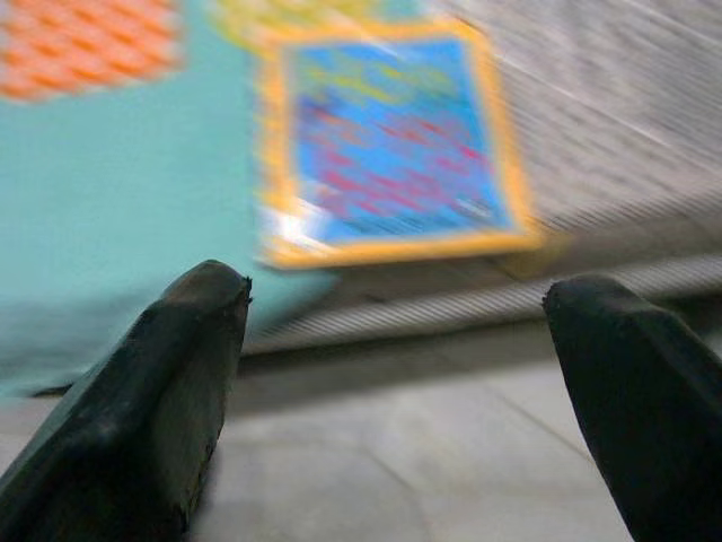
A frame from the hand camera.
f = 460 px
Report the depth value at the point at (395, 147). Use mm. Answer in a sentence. The camera is separated from the point at (395, 147) by 282 mm.
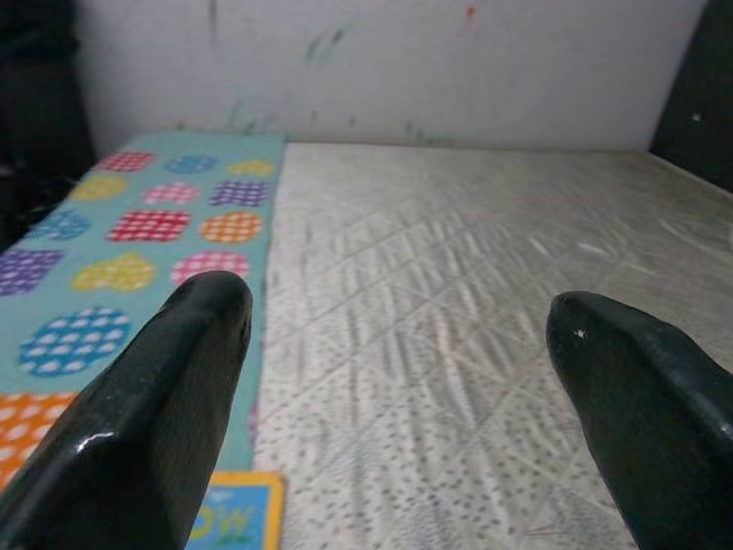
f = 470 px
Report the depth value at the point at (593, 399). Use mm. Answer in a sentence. The camera is separated from the point at (593, 399) by 84 mm.
